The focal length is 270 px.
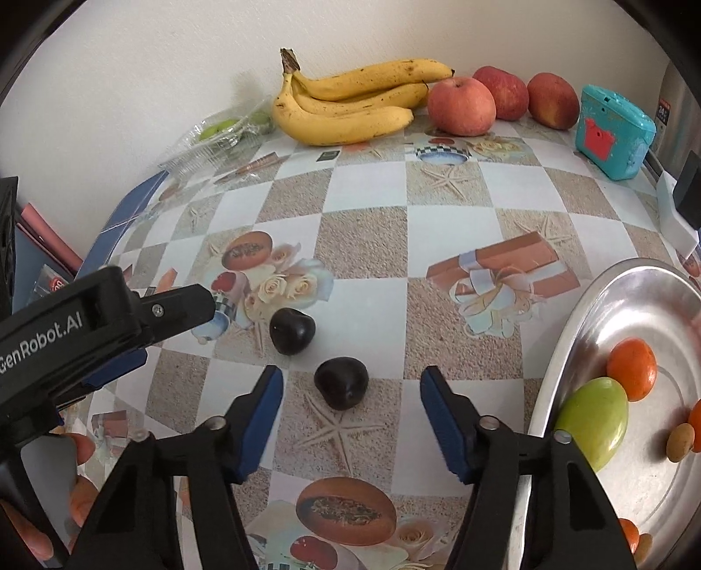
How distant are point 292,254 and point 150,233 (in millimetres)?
254

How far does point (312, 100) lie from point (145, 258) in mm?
287

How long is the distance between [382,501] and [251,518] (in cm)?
7.9

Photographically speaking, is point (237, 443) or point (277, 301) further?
point (277, 301)

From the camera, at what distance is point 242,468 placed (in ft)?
0.20

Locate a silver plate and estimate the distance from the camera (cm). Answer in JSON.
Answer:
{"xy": [570, 351], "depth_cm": 8.8}

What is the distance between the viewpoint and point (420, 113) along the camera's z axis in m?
0.26

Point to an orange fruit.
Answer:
(632, 369)

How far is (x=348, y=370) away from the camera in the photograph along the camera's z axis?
12.7 cm

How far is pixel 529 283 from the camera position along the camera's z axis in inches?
5.41

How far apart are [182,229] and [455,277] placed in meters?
0.29

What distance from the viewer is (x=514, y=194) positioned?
17.0cm

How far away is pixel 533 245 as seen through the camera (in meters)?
0.15

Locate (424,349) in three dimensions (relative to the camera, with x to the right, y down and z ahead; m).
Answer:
(0.040, 0.026, 0.139)

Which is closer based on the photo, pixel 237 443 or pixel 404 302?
pixel 237 443

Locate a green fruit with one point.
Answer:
[592,421]

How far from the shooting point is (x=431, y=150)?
0.708ft

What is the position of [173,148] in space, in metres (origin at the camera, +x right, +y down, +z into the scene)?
(-0.306, -0.267, 0.338)

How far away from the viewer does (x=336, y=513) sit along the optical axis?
10.7 cm

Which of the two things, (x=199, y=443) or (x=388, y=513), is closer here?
(x=199, y=443)

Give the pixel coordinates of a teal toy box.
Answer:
(614,132)
